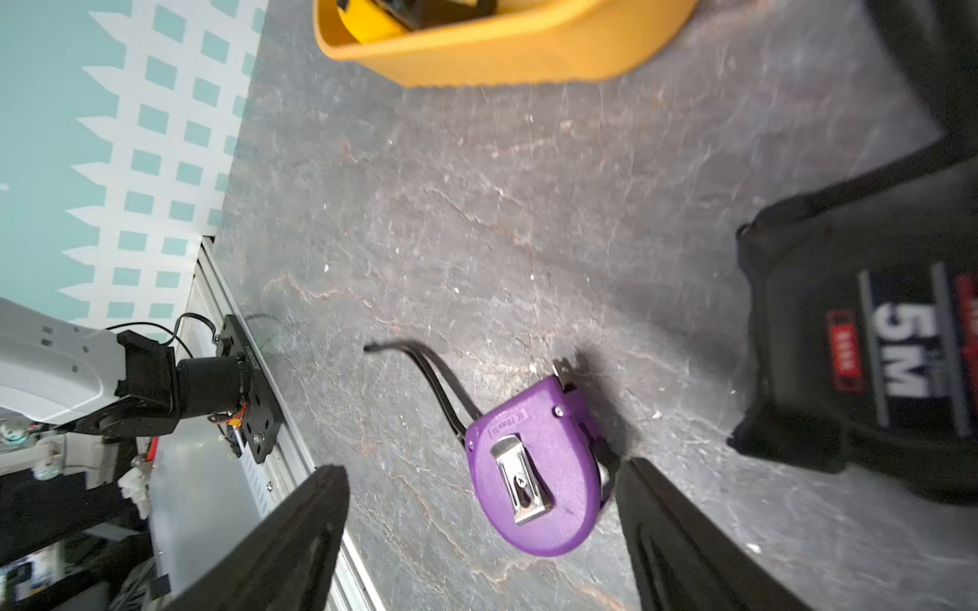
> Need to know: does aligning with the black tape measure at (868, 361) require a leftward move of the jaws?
No
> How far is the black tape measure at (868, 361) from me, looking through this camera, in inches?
3.5 in
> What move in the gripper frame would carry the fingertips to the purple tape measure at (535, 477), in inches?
0.9 in right, 2.0 in down, 1.7 in forward
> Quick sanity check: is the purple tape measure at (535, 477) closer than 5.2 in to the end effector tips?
Yes
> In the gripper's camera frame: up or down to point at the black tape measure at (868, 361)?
Up
